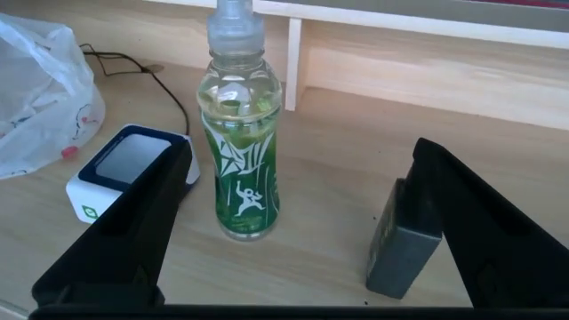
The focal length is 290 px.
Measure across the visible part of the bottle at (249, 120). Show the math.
Actual size ≈ 5.6 cm
Edges: (202, 120), (276, 120)
Apparent size = 276 - 202 = 74 px
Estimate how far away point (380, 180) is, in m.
0.379
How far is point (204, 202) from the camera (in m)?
0.340
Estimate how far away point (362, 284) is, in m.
0.267
